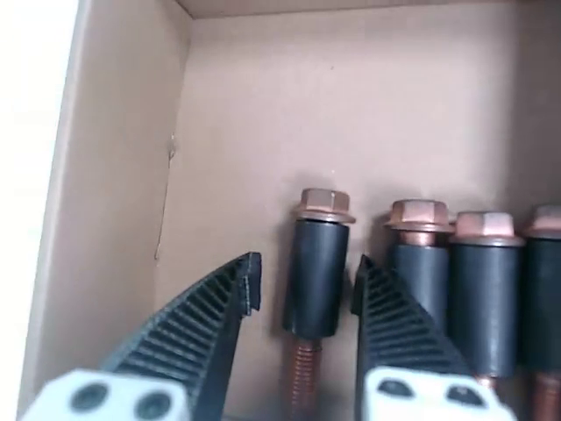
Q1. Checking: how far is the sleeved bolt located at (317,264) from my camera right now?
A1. 13.9 centimetres

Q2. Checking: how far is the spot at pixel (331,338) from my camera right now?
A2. 15.5 centimetres

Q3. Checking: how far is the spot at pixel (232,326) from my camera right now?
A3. 11.5 centimetres

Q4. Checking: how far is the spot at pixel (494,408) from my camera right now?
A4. 7.2 centimetres

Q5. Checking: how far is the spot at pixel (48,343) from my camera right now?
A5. 12.3 centimetres

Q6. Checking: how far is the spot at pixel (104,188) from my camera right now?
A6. 14.1 centimetres

